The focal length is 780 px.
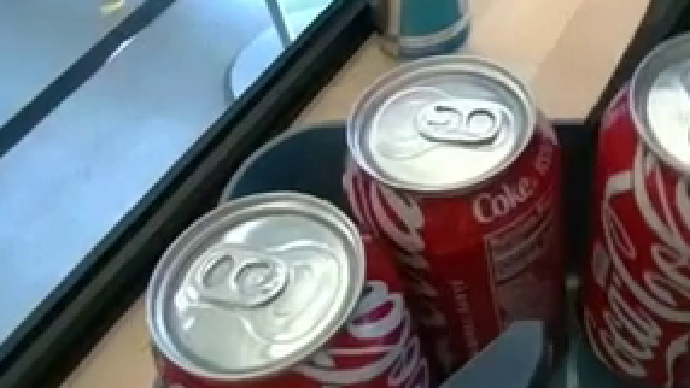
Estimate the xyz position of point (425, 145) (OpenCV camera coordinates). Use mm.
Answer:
(23, -13, 218)

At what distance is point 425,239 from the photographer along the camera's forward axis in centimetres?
21.1

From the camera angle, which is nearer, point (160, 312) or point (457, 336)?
point (160, 312)

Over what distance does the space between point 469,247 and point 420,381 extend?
4.0 cm

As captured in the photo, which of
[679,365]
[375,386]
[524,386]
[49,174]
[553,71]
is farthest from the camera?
[49,174]

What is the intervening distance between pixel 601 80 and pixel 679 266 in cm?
20.8

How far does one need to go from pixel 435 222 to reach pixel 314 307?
0.039 m

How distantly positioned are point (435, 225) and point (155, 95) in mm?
1686

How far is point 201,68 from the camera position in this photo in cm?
185.4

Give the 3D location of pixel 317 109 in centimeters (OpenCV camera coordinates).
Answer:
(-1.2, -4.4, 42.1)

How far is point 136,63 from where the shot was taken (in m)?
1.919

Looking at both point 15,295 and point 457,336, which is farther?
point 15,295

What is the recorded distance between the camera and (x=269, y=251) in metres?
0.208

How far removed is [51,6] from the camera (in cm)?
214.1

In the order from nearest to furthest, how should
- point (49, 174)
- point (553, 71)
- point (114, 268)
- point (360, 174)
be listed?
point (360, 174) < point (114, 268) < point (553, 71) < point (49, 174)

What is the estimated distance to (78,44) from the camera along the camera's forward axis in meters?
2.014

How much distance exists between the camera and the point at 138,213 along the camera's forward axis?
1.248ft

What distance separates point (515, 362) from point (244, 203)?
140mm

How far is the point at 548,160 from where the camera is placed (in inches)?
8.55

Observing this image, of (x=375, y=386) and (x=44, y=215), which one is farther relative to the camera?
(x=44, y=215)

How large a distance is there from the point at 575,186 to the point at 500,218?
0.059 m

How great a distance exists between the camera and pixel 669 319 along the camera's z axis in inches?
8.75

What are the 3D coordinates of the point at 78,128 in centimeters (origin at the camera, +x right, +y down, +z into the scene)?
(-54.3, -13.5, 181.5)
